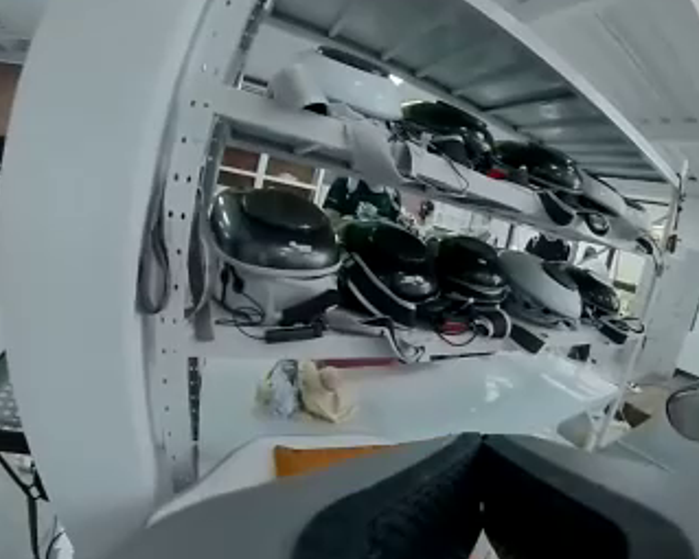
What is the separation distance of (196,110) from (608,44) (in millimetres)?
2456

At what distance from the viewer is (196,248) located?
62.6 cm

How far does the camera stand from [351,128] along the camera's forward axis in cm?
59.9

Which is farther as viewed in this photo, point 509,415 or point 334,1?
point 509,415

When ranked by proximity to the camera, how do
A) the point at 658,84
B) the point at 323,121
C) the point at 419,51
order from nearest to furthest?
the point at 323,121 < the point at 419,51 < the point at 658,84

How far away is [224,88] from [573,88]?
0.918 m

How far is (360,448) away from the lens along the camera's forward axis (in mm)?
653

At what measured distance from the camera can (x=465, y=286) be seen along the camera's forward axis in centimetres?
96.4

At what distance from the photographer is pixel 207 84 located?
20.53 inches

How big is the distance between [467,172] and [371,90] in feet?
0.905

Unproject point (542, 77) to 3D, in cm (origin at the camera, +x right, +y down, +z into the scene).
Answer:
(53.7, -63.0, 79.2)

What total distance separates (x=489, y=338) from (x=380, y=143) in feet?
1.940

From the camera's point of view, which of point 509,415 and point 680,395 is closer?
point 680,395

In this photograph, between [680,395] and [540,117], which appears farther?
[540,117]

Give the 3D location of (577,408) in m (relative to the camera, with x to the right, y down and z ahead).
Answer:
(0.974, 0.608, 1.187)

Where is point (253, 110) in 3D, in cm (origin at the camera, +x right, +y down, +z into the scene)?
(-17.5, -27.7, 55.1)

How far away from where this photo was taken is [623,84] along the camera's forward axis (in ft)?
5.770

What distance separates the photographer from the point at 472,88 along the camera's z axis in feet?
3.637

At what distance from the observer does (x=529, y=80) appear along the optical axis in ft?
2.790

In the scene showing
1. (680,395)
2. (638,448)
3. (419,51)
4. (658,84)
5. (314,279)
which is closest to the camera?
(680,395)

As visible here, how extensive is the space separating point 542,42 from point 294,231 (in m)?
0.784

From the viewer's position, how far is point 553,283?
3.322ft

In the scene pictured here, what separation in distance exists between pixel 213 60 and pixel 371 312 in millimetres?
599
